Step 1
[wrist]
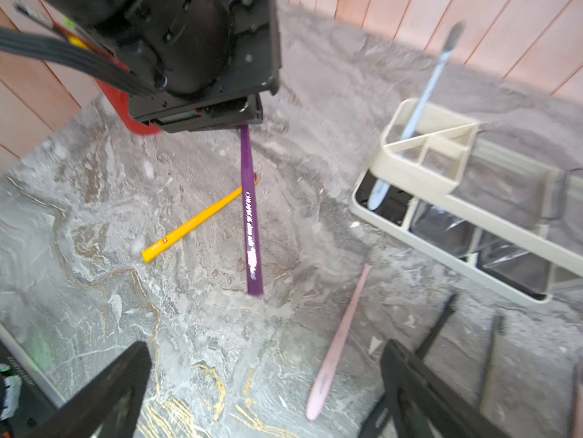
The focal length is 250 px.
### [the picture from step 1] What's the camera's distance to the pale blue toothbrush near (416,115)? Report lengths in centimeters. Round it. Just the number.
26

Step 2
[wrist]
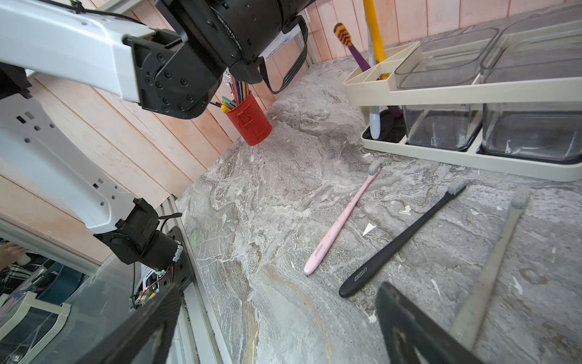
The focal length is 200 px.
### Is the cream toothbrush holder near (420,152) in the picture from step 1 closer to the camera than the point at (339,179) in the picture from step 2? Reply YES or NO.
YES

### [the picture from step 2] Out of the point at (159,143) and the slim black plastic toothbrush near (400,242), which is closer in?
slim black plastic toothbrush near (400,242)

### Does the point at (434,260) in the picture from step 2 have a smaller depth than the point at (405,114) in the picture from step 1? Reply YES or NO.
YES

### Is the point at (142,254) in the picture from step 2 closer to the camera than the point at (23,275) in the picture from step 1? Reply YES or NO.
NO

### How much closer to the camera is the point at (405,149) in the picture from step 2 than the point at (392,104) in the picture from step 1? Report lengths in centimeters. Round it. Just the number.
13

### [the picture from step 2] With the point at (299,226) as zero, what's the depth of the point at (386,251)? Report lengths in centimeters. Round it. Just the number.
-10

